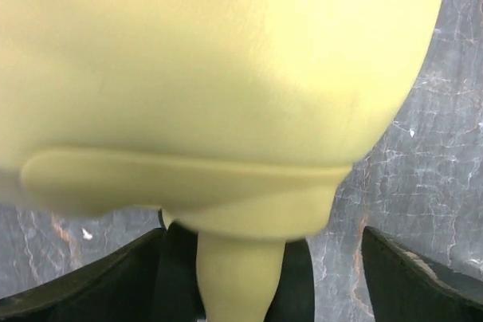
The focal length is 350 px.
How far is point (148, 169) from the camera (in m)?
0.075
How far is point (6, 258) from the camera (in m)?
0.296
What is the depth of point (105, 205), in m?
0.079
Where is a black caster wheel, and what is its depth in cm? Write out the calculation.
Location: (177, 311)
Edge pixels: (153, 299), (202, 305)
Size in pixels = √((202 - 153)² + (305 - 299)²) = 49 px
Actual size ≈ 1.4 cm
Distance from the camera = focal length · actual size / size in pixels = 350 · 1.4 / 49 = 10.0 cm
